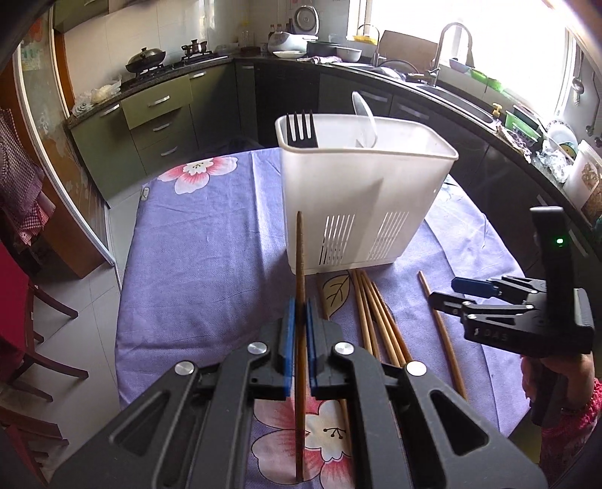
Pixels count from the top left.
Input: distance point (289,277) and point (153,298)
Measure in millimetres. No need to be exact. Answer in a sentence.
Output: As the crow flies, point (289,277) to point (153,298) is 166 mm.
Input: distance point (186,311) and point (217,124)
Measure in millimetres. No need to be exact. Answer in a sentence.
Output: As the crow flies, point (186,311) to point (217,124) is 1777 mm.
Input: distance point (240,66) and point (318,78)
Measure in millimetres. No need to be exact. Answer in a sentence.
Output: As the crow flies, point (240,66) to point (318,78) is 769 mm.
